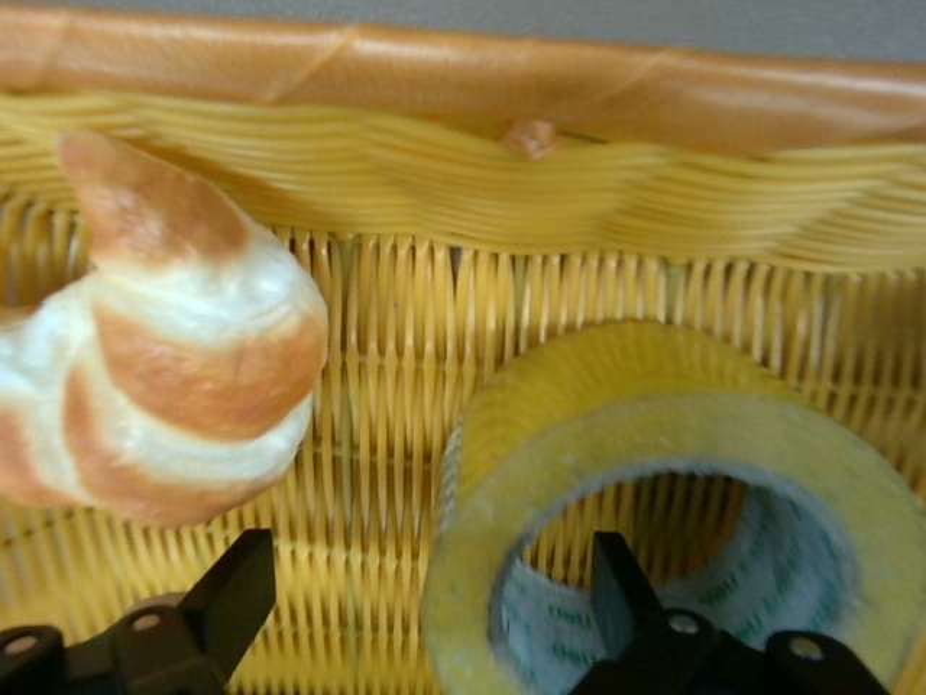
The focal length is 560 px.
Input: How much do the fingers need to go left or right to get in line with the croissant seen at [167, 377]?
A. 47 millimetres to the left
B. 47 millimetres to the right
Output: A.
Input: I'm the arm. In my wrist camera, how far is the croissant seen at [167, 377] above or below where I'm pointing?
A. 63 millimetres down
B. 63 millimetres up
Output: B.
